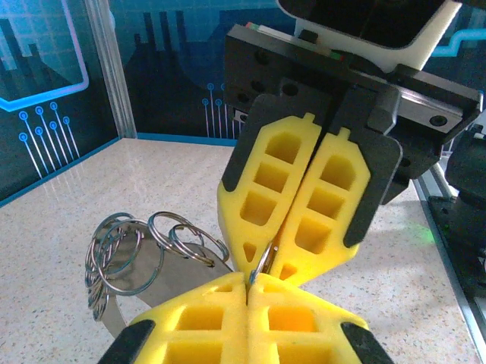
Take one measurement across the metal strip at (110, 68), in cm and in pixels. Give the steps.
True size ≈ 5.2 cm
Opposite edges: (102, 71), (122, 66)
Size in pixels = sqrt((122 - 102)^2 + (71 - 66)^2) = 21 px
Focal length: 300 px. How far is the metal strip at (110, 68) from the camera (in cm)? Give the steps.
Depth = focal length * true size / size in pixels = 300 * 5.2 / 21 = 74.3 cm
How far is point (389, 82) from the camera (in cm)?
11.7
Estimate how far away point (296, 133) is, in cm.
10.5
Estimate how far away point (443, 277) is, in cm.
34.5
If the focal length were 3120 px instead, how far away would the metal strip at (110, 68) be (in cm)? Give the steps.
Depth = focal length * true size / size in pixels = 3120 * 5.2 / 21 = 772.6 cm
